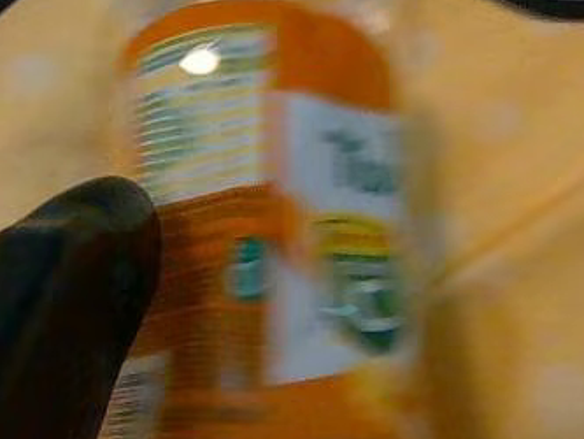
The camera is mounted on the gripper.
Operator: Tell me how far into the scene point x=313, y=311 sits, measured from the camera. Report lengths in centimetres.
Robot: Somewhere near 9.7 centimetres.
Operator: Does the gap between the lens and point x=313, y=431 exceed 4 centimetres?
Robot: yes
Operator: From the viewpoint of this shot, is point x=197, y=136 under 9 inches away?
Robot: yes
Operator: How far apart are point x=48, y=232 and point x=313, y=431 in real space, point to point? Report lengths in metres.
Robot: Roughly 0.041 metres in a straight line.
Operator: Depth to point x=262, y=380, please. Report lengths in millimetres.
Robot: Looks like 92 millimetres.
